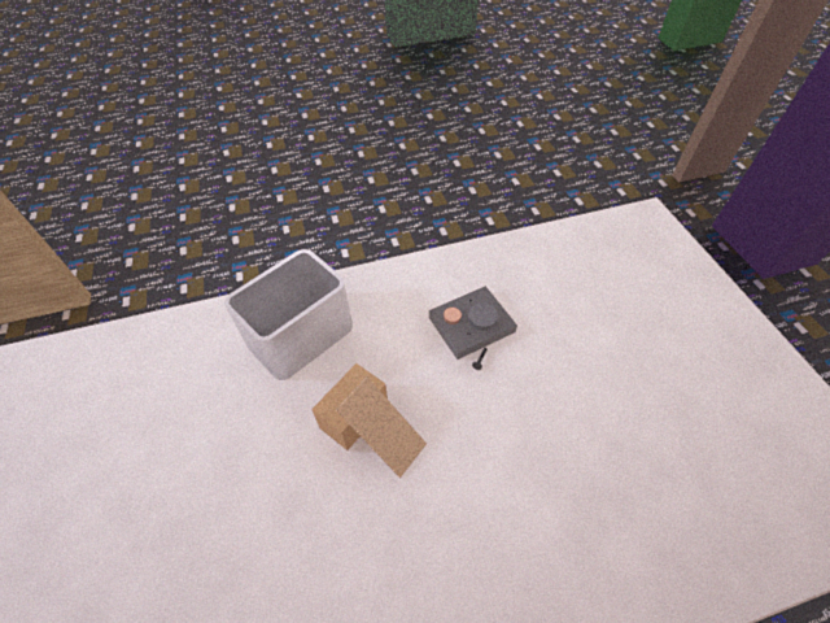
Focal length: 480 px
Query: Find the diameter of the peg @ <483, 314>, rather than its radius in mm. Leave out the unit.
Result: 40
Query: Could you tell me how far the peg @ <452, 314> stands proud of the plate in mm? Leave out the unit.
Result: 8
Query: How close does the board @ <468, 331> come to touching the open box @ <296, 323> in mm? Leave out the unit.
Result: 109
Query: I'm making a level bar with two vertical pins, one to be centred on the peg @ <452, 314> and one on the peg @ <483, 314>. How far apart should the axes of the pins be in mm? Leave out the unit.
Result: 42
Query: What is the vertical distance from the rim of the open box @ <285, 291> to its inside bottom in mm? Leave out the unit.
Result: 90
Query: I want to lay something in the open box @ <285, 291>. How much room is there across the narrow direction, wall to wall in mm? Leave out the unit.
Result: 82
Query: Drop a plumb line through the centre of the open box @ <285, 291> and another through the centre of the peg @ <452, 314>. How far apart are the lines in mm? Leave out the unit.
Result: 214
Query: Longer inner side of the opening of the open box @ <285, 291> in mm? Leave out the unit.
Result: 121
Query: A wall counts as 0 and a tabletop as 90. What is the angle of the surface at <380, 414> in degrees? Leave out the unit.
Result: 51
